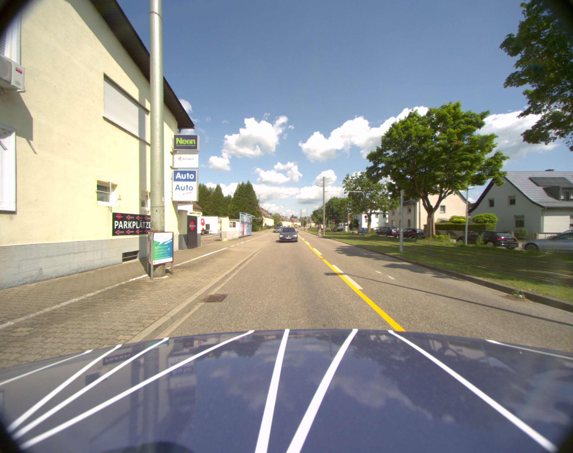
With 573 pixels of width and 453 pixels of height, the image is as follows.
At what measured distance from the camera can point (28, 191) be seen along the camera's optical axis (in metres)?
4.68

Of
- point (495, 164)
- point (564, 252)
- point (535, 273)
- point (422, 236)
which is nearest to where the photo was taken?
point (535, 273)

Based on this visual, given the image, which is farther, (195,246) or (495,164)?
(495,164)

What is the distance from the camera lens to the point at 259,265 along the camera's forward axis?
8946 mm

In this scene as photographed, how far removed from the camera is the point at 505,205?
1055 inches

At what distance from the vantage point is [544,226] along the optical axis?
23160 millimetres

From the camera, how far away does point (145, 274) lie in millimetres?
5908

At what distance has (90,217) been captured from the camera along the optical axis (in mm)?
6132

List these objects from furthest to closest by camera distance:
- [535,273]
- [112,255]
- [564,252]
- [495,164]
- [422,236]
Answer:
[422,236], [495,164], [564,252], [535,273], [112,255]

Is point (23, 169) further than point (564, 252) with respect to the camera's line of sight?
No

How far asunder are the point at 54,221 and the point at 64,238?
0.52 meters

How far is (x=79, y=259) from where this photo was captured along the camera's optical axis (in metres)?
5.79

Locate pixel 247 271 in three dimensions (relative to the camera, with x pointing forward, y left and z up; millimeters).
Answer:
(7719, 1520, -1641)

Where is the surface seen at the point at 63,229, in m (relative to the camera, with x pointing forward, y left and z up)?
(5.43, 6.04, -0.01)

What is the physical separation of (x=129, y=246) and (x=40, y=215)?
2.85 meters

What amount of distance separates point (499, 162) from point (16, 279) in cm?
3051

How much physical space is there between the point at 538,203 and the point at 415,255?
82.7 feet

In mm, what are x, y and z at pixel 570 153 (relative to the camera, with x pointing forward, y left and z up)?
(10255, -14402, 3827)

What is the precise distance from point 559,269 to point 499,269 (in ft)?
8.53

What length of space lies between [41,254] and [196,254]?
607 cm

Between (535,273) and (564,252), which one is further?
(564,252)

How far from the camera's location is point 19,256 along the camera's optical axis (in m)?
4.49

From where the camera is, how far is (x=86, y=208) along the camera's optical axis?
6033 mm
